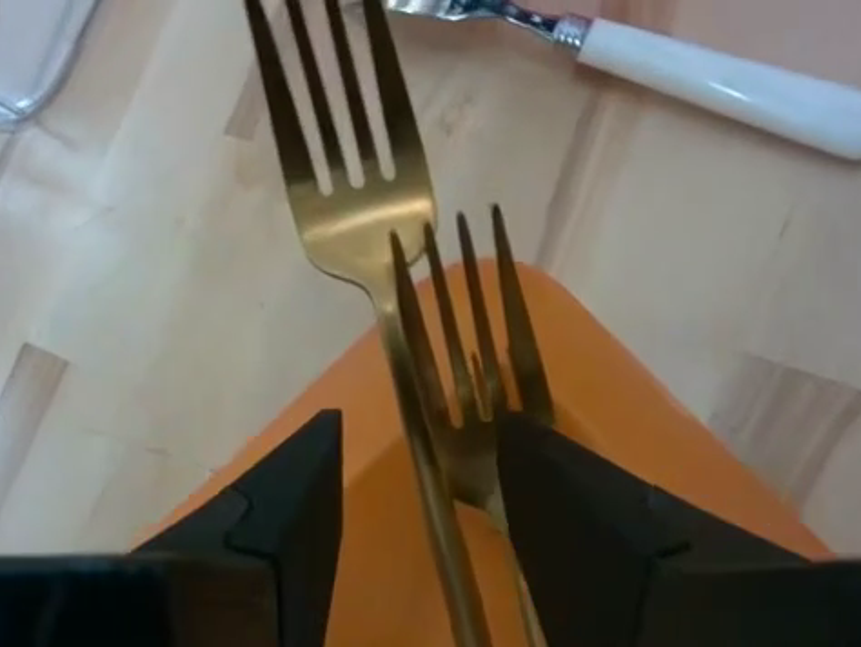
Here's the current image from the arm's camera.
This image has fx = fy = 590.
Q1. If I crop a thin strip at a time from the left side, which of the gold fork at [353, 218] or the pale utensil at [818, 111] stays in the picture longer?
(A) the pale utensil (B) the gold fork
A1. A

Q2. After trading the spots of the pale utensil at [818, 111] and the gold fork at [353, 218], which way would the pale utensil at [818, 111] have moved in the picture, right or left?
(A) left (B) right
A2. A

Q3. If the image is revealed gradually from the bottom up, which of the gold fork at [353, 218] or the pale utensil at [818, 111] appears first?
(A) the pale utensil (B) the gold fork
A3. B

